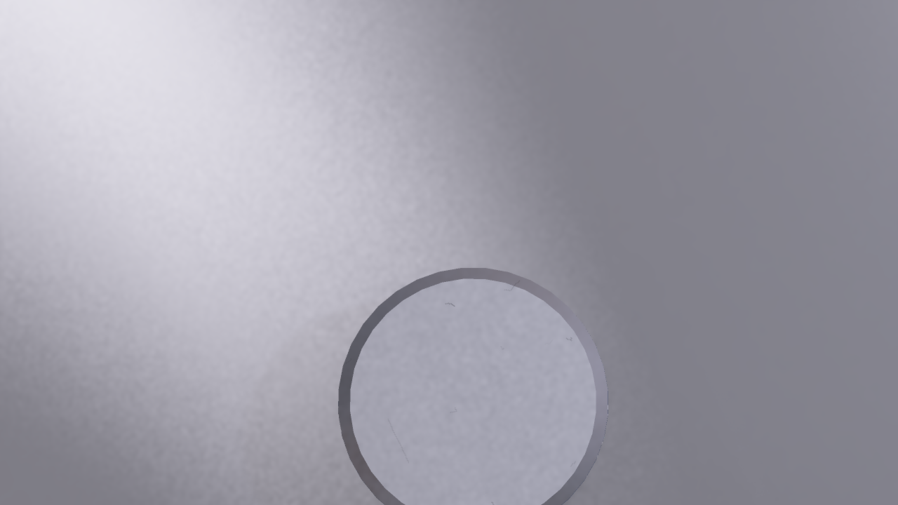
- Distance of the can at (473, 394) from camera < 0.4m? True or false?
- False
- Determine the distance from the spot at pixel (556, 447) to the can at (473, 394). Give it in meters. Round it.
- 0.03m
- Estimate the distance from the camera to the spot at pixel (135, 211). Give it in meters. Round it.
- 0.67m
